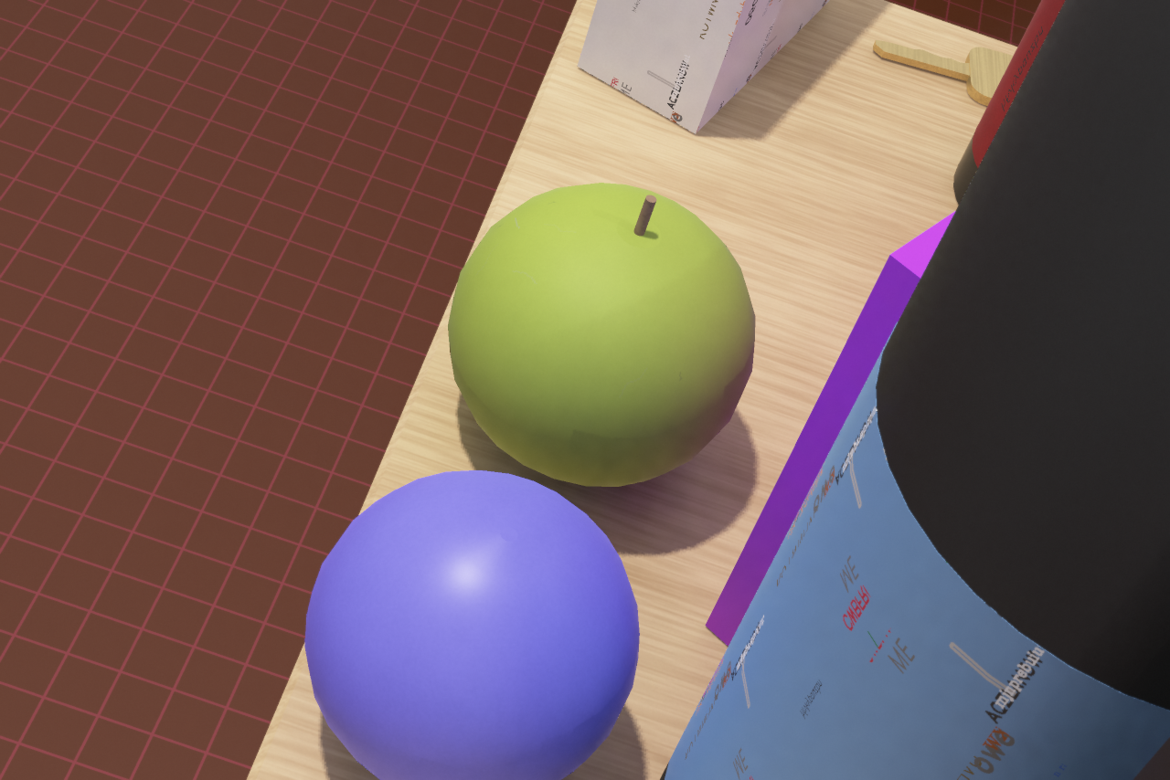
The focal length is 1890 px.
Input: How much farther from the camera is the surface at (195, 377) than the surface at (827, 702), in inches?
Output: 56.1 in
Input: How much farther from the camera is the surface at (199, 190) than the ball near (472, 632), in inches?
Output: 60.3 in
Input: How much farther from the camera is the surface at (563, 19) than the surface at (535, 631), in inches?
Output: 73.9 in
